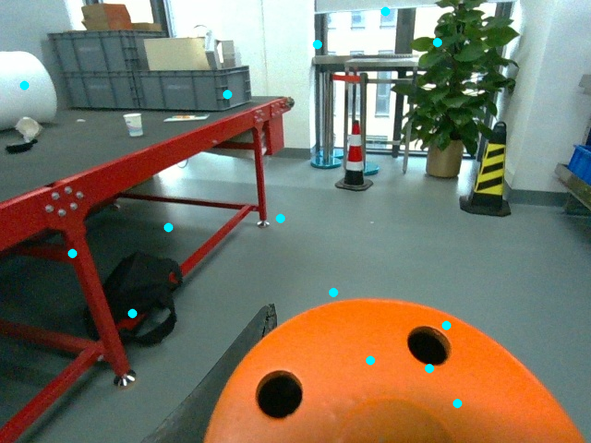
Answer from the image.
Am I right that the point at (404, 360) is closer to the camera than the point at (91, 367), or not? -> Yes.
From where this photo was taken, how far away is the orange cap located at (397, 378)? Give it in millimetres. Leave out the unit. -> 76
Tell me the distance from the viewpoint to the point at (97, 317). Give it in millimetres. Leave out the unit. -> 1254
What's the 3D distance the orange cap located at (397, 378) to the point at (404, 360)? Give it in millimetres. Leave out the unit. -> 5
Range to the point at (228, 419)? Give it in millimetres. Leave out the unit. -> 72
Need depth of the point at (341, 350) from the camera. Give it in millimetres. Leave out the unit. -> 82
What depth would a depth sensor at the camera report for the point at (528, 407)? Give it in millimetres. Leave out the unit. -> 72
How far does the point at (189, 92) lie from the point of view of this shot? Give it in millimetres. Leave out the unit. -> 2199
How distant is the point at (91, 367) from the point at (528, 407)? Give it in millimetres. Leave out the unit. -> 1769
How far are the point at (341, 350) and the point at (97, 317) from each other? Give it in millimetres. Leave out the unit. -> 1394
